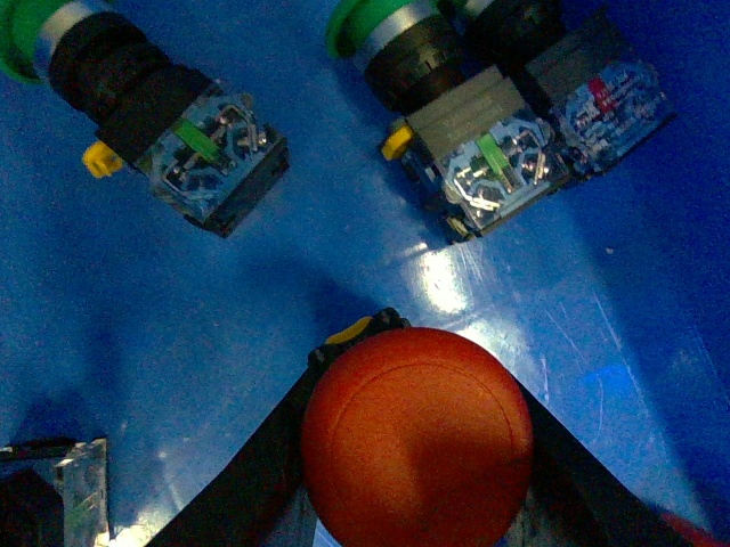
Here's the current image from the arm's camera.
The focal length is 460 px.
1. distance camera pixel (372, 303)
Answer in centimetres. Just the number.
13.9
2. distance camera pixel (290, 76)
Answer in centimetres. Just the number.
14.4
3. distance camera pixel (171, 226)
Answer in centimetres. Just the number.
13.9
4. distance camera pixel (173, 155)
Answer in centimetres. Just the number.
11.1
5. distance camera pixel (390, 40)
Answer in centimetres. Just the number.
11.6
6. distance camera pixel (400, 430)
Answer in centimetres. Just the number.
7.3
